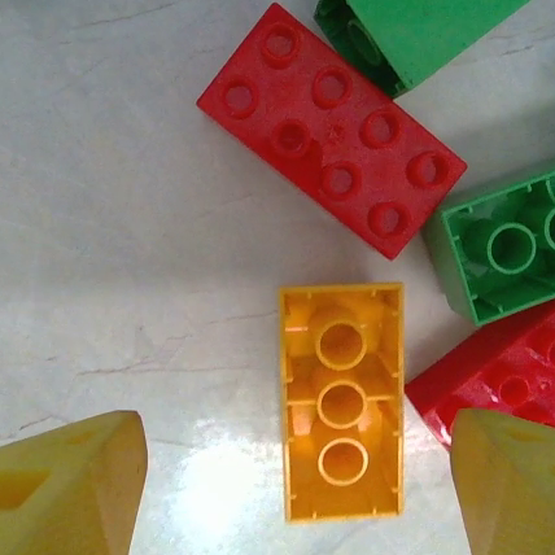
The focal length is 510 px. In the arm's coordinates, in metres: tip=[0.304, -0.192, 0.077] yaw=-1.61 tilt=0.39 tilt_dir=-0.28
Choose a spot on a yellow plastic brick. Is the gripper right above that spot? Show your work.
Yellow plastic brick: pixel (340, 328)
Going straight down, the gripper lands at: (280, 365)
Gap right in the image ~ 0.017 m
Gap up in the image ~ 0.010 m
Image right, in the arm's axes = (cos(yaw), sin(yaw)) = (cos(-1.61), sin(-1.61)) = (-0.039, -0.999)
Image up, in the arm's axes = (-sin(yaw), cos(yaw)) = (0.999, -0.039)
Move = gap right * image right + gap up * image up = 0.017 * (-0.039, -0.999) + 0.010 * (0.999, -0.039) = (0.009, -0.017) m
Target = tip + move = (0.304, -0.192) + (0.009, -0.017) = (0.313, -0.209) m
Length of the move = sqrt(0.009**2 + (-0.017)**2) = 0.019 m
Lined up (within 0.02 m)? 0.019 < 0.02, so yes
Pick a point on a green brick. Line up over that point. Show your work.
Green brick: pixel (518, 244)
Going straight down, the gripper lands at: (280, 365)
Gap right in the image ~ 0.063 m
Gap up in the image ~ 0.031 m
Image right, in the arm's axes = (cos(yaw), sin(yaw)) = (cos(-1.61), sin(-1.61)) = (-0.039, -0.999)
Image up, in the arm's axes = (-sin(yaw), cos(yaw)) = (0.999, -0.039)
Move = gap right * image right + gap up * image up = 0.063 * (-0.039, -0.999) + 0.031 * (0.999, -0.039) = (0.029, -0.064) m
Target = tip + move = (0.304, -0.192) + (0.029, -0.064) = (0.333, -0.256) m
Length of the move = sqrt(0.029**2 + (-0.064)**2) = 0.070 m
Lined up already (within 0.02 m)? 0.070 >= 0.02, so no
